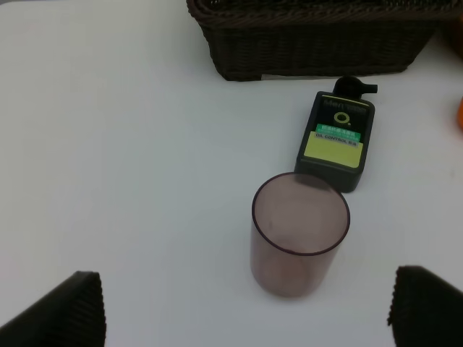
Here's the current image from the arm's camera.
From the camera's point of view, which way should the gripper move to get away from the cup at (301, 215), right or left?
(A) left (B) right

(A) left

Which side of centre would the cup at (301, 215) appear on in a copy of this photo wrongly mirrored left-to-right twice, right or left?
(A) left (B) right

(B) right

